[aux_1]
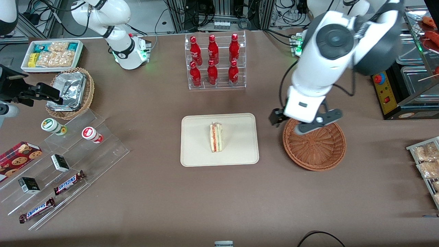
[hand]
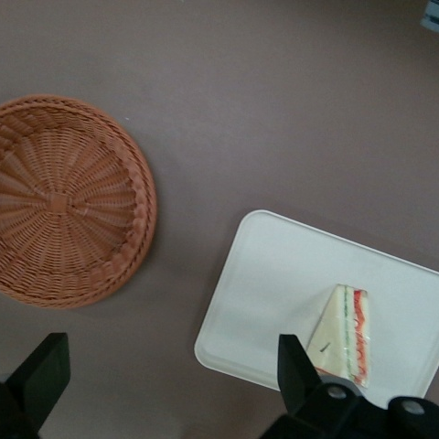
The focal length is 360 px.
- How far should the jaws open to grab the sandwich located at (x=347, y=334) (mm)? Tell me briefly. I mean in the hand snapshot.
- Something like 78 mm.
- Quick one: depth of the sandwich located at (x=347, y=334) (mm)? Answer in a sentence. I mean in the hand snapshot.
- I'd say 500 mm.
